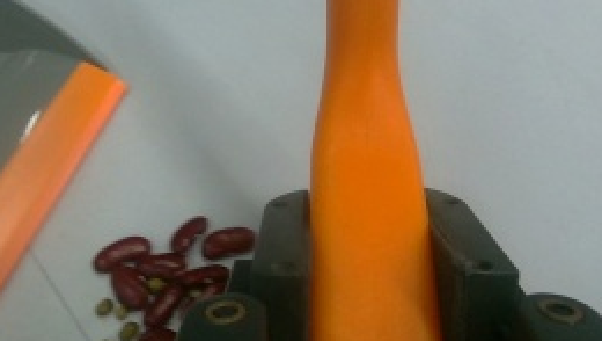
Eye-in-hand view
Prompt: Estimate how far from the lens the spot at <519, 291> is. Measure in inches. Roughly is fine. Digits only.
Response: 3

Prompt: Estimate the distance from the camera to the spot at <471, 73>. Measure in inches. Roughly is fine. Digits only.
Response: 8

Prompt: Depth comparison between the spot at <334, 93> and the spot at <445, 138>: which is farther?
Response: spot at <445, 138>

